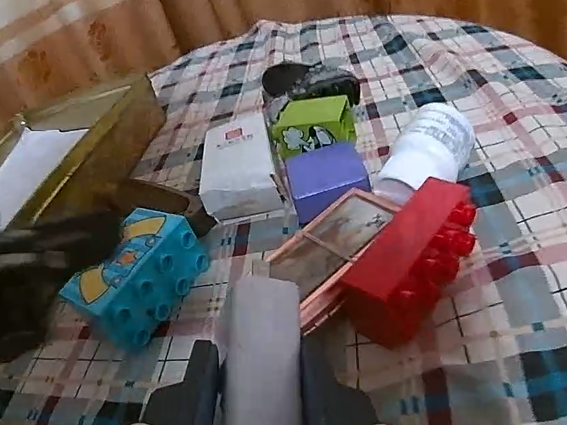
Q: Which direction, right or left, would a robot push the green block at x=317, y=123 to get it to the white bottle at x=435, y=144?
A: right
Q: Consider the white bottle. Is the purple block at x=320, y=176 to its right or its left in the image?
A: left
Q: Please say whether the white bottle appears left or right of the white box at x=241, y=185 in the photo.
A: right
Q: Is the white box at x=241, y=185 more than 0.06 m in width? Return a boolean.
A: false
